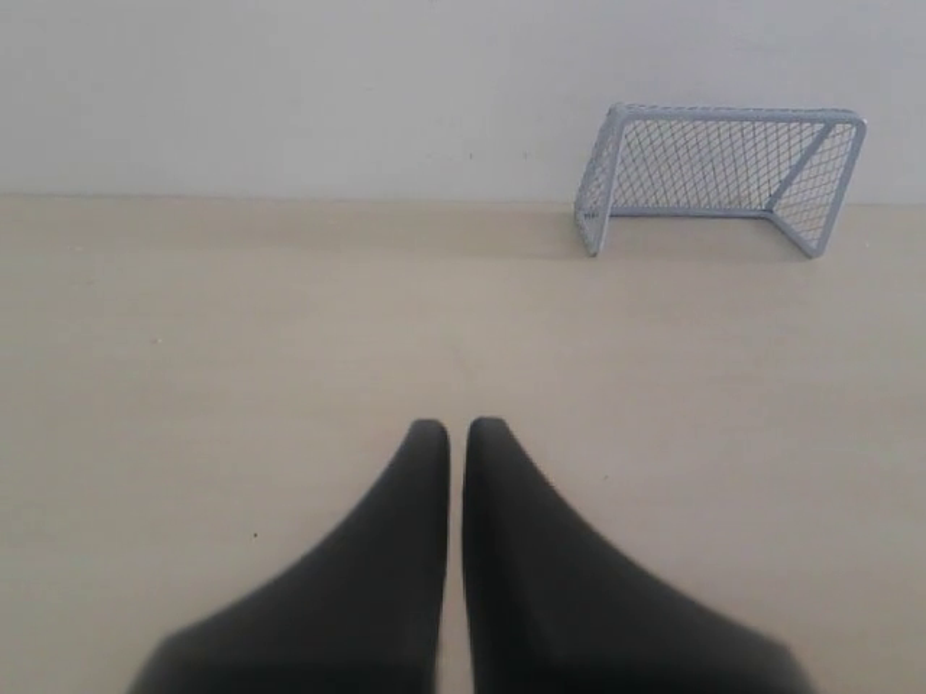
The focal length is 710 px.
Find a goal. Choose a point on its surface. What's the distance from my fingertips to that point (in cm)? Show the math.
Where the fingertips would meet: at (470, 504), depth ~ 12.0 cm
Goal: at (776, 165), depth ~ 67.6 cm
Ahead = object depth - fingertip depth = 67.6 - 12.0 = 55.6 cm
Right of the fingertips ~ 29.6 cm
Down from the fingertips ~ -17.3 cm
Straight-line distance = sqrt(ahead**2 + right**2 + down**2) = sqrt(55.6**2 + 29.6**2 + (-17.3)**2) = 65.3 cm
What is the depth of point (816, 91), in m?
0.665
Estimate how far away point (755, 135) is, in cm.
65.9
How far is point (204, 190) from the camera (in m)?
0.664
